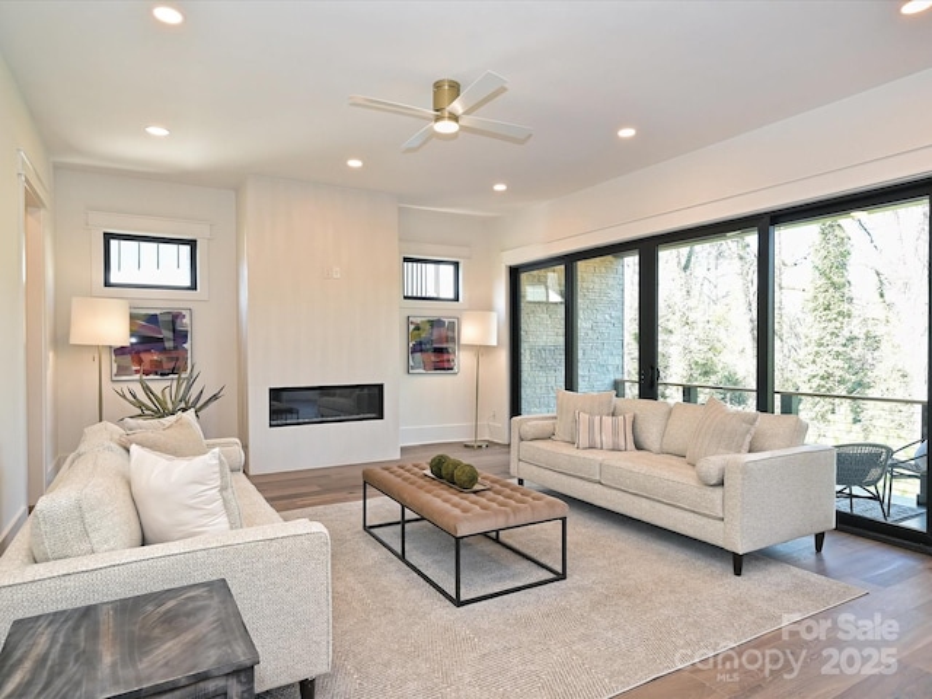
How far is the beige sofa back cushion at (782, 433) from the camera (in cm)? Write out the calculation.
Endpoints: (753, 433), (807, 433)
True size ≈ 34.1 cm
Size in pixels = 807 - 753 = 54 px
Focal length ≈ 580 px
Distance from the camera = focal length * true size / size in pixels = 580 * 34.1 / 54 = 366.3 cm
